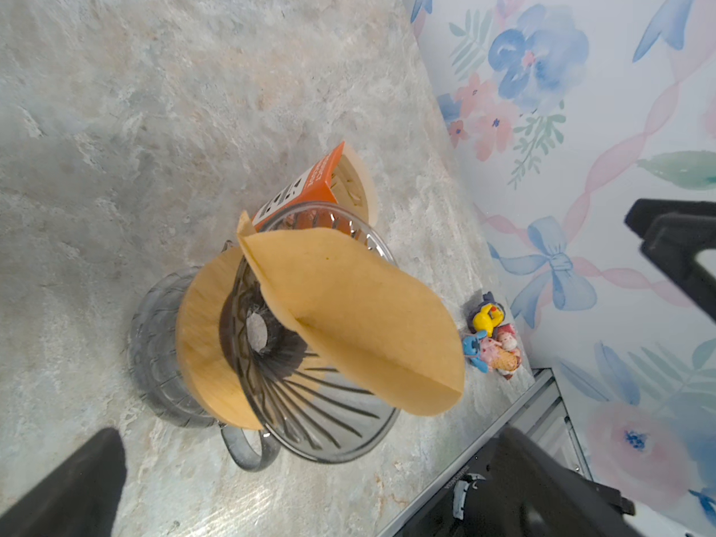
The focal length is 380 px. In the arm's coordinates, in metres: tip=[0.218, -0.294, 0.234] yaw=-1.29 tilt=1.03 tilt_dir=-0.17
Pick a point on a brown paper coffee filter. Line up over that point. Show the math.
Brown paper coffee filter: pixel (365, 314)
Going straight down, the gripper lands at: (114, 425)
Offset right in the image ≈ 0.038 m
Offset up in the image ≈ 0.038 m
Image right, in the arm's axes = (cos(yaw), sin(yaw)) = (cos(-1.29), sin(-1.29)) = (0.277, -0.961)
Image up, in the arm's axes = (-sin(yaw), cos(yaw)) = (0.961, 0.277)
Move = offset right * image right + offset up * image up = 0.038 * (0.277, -0.961) + 0.038 * (0.961, 0.277) = (0.047, -0.026) m
New position = tip + move = (0.218, -0.294) + (0.047, -0.026) = (0.265, -0.320) m
Length of the move = sqrt(0.047^2 + (-0.026)^2) = 0.054 m
Lined up to begin with (within 0.02 m)? 0.054 >= 0.02, so no
